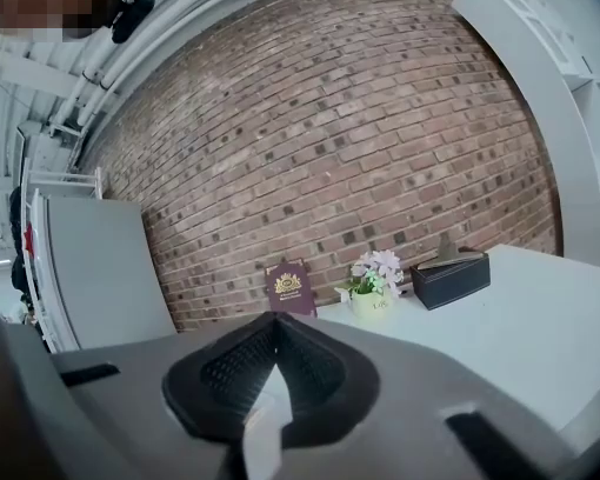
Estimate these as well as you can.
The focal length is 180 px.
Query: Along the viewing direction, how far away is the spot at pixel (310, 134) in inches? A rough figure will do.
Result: 24 inches
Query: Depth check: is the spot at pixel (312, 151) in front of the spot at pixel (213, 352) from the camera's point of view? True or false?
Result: false
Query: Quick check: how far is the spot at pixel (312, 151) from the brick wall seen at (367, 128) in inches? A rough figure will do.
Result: 9 inches
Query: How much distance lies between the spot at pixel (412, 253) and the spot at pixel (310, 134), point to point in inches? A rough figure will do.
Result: 23 inches
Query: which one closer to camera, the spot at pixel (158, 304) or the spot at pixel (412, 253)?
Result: the spot at pixel (412, 253)
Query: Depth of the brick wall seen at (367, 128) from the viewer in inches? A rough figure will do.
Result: 23 inches
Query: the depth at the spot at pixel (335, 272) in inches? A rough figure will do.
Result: 26 inches
